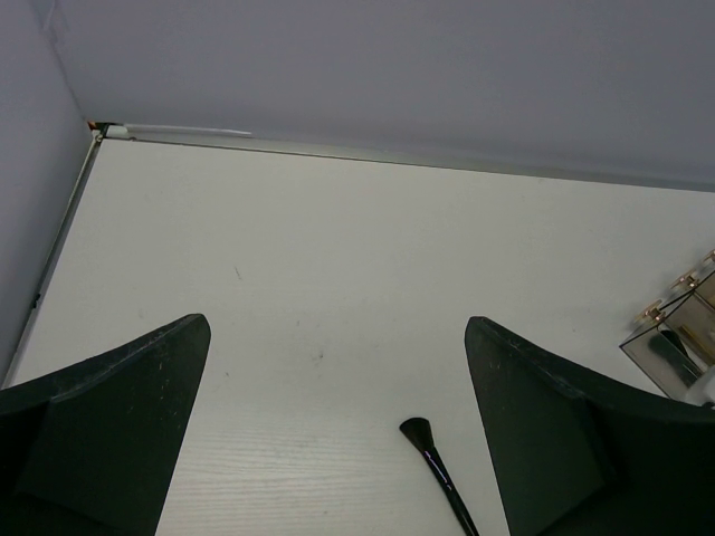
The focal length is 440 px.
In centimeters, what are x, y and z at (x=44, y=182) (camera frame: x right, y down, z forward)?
(-36.8, -11.0, 51.3)

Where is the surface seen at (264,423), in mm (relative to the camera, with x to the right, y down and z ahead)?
(-85, 142, 416)

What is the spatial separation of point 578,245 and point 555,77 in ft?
0.72

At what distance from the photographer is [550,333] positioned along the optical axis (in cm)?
50.7

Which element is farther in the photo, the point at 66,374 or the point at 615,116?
the point at 615,116

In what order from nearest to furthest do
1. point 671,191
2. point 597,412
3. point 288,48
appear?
point 597,412, point 288,48, point 671,191

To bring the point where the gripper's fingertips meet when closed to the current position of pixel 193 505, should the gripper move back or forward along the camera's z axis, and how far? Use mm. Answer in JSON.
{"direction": "forward", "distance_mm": 224}

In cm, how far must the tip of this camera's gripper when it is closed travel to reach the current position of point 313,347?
32.1

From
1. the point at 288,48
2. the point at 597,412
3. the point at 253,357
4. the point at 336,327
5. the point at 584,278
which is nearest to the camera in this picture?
the point at 597,412

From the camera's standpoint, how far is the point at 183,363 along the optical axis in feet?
0.42

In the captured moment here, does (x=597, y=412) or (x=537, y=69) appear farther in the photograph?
(x=537, y=69)

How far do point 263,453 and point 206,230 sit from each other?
26.6 centimetres

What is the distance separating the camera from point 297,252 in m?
0.52

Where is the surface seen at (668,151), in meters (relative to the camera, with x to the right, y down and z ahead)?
(0.481, -0.189, 0.658)

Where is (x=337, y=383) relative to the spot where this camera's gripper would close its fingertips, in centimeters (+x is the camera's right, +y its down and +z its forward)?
(-1.0, 9.4, 29.6)

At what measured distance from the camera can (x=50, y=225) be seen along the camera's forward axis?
530mm

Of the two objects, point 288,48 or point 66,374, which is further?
point 288,48

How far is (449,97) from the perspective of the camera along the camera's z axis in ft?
1.90

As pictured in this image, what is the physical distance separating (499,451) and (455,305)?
40.1 centimetres

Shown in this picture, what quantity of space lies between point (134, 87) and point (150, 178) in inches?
4.92

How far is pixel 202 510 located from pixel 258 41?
50.0 cm

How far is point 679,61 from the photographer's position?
20.91 inches

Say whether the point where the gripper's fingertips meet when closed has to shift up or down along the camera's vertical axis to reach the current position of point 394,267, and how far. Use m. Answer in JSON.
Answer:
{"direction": "up", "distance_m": 0.026}

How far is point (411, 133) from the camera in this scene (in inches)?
24.93

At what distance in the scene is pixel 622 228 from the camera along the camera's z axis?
0.61m

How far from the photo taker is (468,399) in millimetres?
453

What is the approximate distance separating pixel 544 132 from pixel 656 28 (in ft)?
0.56
